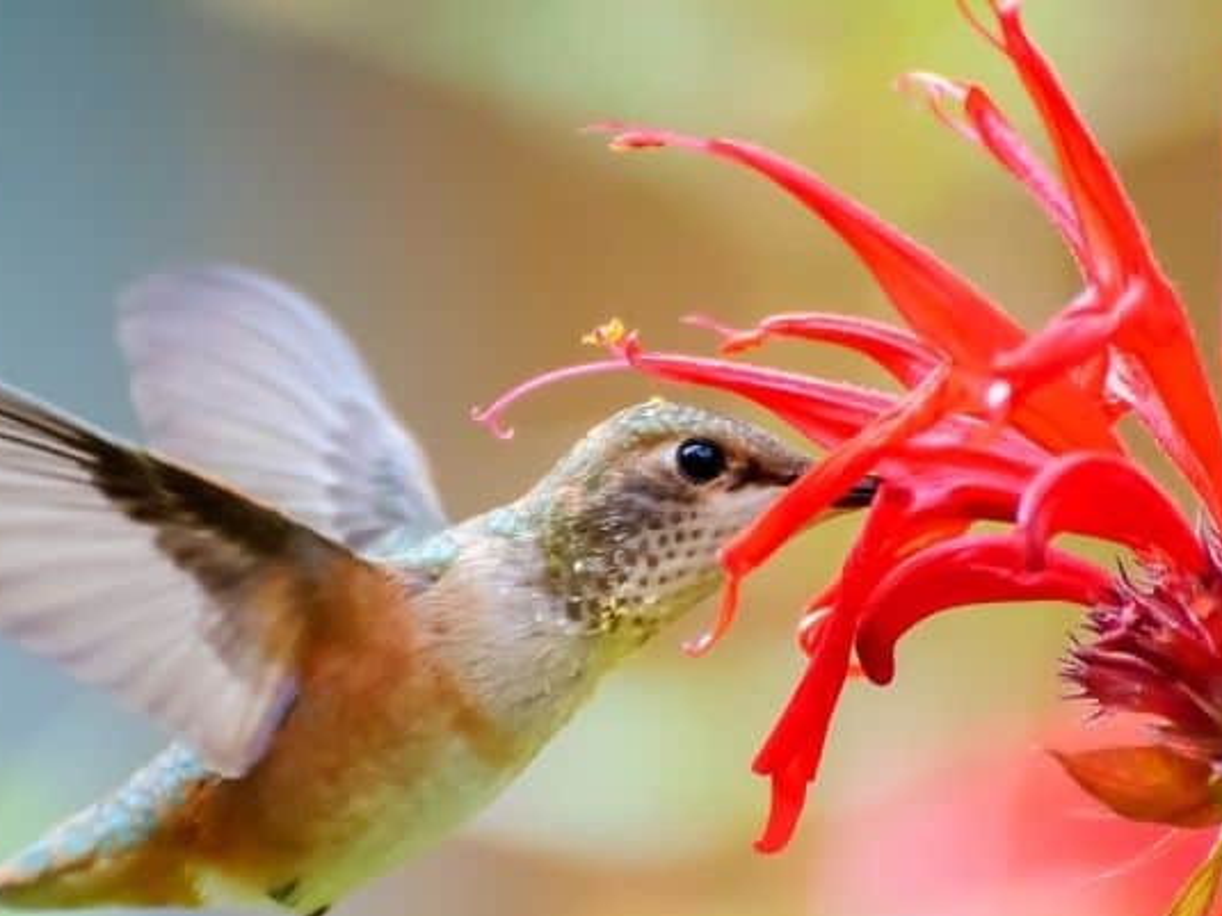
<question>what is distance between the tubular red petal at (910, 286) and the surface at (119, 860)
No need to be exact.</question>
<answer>4 inches</answer>
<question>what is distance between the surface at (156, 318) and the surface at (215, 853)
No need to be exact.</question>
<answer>2 inches</answer>
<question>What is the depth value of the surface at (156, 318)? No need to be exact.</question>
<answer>12 inches</answer>
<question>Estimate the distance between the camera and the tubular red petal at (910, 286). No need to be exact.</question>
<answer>8 inches</answer>
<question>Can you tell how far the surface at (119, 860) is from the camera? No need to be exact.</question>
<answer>11 inches</answer>
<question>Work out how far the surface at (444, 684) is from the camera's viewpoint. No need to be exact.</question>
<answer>10 inches</answer>
